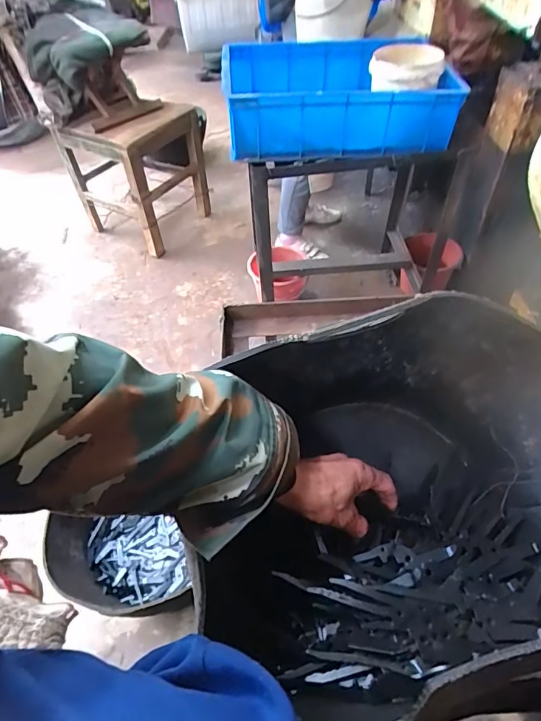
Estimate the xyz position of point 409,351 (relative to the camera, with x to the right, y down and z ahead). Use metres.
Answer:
(0.149, -0.010, 0.491)

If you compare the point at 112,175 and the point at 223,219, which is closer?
the point at 223,219

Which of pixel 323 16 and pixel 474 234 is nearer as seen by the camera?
pixel 323 16

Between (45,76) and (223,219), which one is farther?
(223,219)

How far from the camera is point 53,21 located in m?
1.572

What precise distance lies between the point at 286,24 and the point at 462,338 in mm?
1337

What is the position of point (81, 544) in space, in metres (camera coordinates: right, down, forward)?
(-0.440, 0.427, 1.067)

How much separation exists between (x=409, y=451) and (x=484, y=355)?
0.157 m

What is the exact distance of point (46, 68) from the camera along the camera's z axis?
167.3cm

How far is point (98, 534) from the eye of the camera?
1101 mm

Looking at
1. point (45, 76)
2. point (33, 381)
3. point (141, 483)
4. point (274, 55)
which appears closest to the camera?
point (33, 381)

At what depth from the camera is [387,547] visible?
47.7 cm

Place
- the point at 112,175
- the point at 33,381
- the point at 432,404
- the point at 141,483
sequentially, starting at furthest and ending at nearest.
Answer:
the point at 112,175 → the point at 432,404 → the point at 141,483 → the point at 33,381

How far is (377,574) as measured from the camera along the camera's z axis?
0.465m

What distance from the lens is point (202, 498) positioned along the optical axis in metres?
0.355

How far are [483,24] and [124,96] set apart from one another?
1.441 m

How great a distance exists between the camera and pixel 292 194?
170.1 cm

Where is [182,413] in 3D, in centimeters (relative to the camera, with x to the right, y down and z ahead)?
(-6.5, 3.9, 33.8)

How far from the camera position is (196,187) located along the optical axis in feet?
6.978

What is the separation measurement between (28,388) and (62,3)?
211.5 cm

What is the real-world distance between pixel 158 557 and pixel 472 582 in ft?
2.655

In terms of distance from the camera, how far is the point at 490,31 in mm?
1217

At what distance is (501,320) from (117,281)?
1.805m
